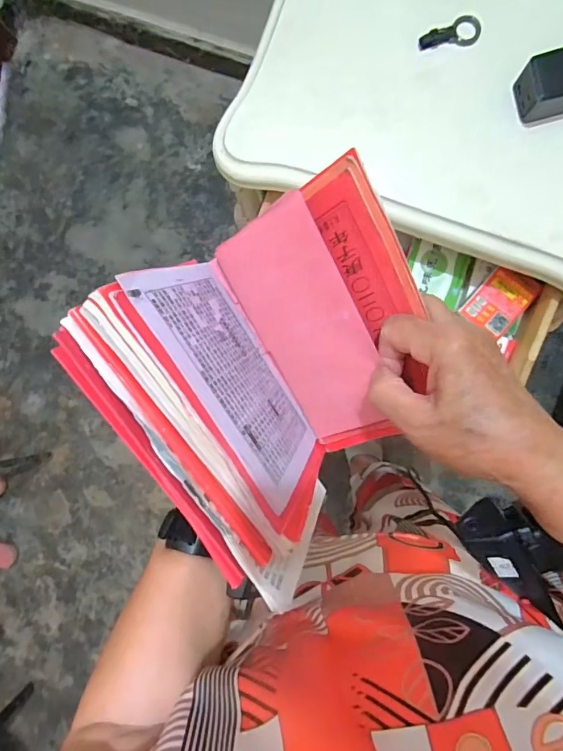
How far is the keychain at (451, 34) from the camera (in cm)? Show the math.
Edge pixels: (418, 38), (481, 32)
Real size ≈ 7.7 cm
Size in pixels = √((481 - 418)² + (38 - 32)²) = 63 px
Focal length ≈ 460 px
Depth = focal length × real size / size in pixels = 460 × 7.7 / 63 = 56.2 cm
